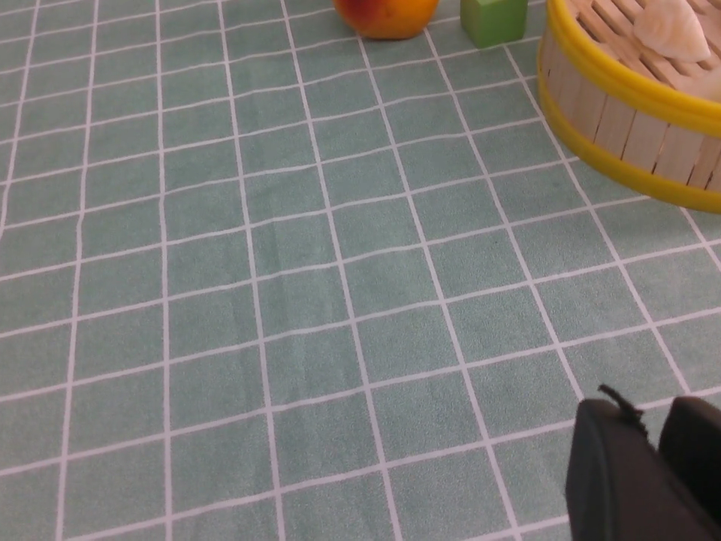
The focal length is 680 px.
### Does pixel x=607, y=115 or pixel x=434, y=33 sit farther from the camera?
Pixel x=434, y=33

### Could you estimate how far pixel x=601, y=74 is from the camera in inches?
Approximately 14 inches

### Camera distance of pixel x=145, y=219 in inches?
Approximately 16 inches

